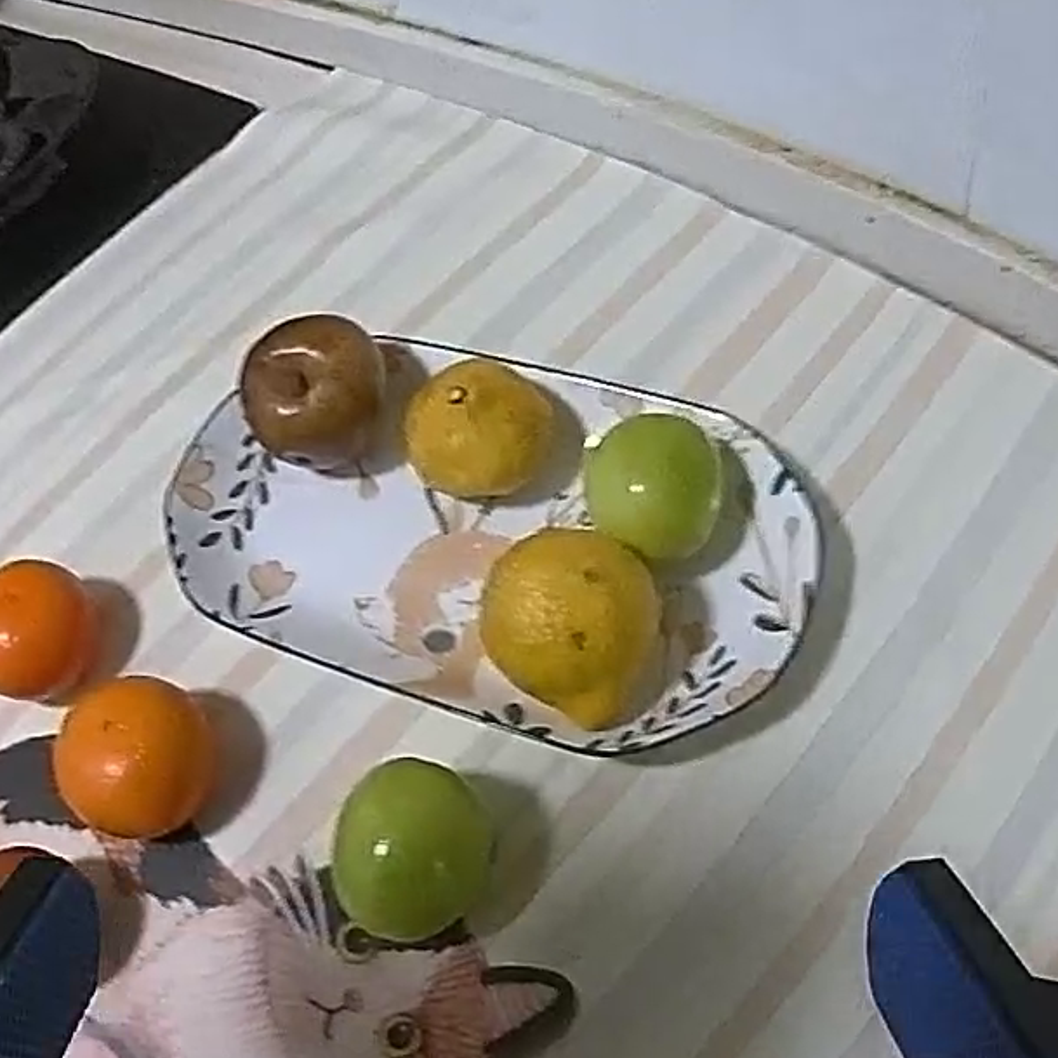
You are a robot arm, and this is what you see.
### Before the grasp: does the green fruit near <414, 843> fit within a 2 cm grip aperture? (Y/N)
N

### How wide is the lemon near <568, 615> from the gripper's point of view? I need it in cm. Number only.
6.6

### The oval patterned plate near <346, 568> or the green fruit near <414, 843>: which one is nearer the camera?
green fruit

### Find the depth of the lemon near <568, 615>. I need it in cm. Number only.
35.8

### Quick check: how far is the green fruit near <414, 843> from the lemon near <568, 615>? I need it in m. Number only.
0.091

